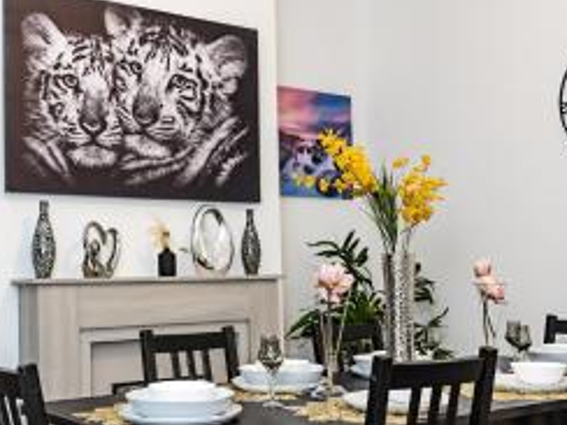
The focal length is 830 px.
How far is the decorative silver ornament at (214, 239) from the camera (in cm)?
400.4
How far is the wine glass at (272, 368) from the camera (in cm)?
221.9
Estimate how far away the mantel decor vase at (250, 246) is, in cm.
403.5
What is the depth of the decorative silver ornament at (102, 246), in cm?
362.9
